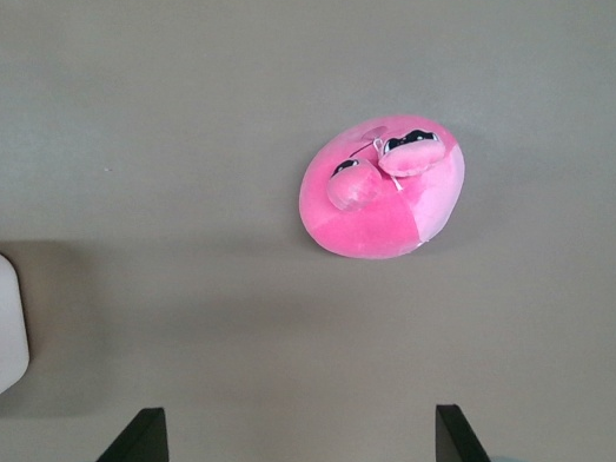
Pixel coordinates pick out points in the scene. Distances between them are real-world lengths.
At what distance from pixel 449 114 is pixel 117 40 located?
424mm

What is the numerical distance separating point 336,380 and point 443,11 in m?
0.49

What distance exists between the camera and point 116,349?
0.64m

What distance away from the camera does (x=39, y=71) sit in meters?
0.60

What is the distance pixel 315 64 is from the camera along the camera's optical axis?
1.856 ft

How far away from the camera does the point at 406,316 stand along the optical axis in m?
0.59

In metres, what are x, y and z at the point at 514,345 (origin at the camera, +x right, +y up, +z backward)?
(0.272, -0.152, -0.580)

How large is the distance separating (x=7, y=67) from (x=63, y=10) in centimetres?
10.5

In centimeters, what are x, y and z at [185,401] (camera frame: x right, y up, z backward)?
(-17.2, -24.0, -64.1)

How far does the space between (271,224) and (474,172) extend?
264 millimetres

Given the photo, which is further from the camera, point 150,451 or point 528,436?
point 528,436

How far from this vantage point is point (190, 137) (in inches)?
23.39

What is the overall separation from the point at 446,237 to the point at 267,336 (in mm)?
271

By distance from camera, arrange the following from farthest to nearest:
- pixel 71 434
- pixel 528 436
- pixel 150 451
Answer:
pixel 71 434 → pixel 528 436 → pixel 150 451

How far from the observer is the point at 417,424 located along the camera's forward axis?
1.996 ft

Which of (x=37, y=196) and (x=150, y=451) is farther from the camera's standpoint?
(x=37, y=196)

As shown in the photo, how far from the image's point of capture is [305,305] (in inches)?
23.83

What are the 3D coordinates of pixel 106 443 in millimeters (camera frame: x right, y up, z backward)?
(-292, -309, -662)

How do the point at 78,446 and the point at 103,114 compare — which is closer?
the point at 103,114

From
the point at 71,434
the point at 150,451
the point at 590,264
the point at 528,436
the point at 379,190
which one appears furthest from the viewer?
the point at 71,434

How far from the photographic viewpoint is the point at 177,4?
0.57 meters

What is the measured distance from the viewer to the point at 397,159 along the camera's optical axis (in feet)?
1.29

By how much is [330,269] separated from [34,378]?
45.6 cm
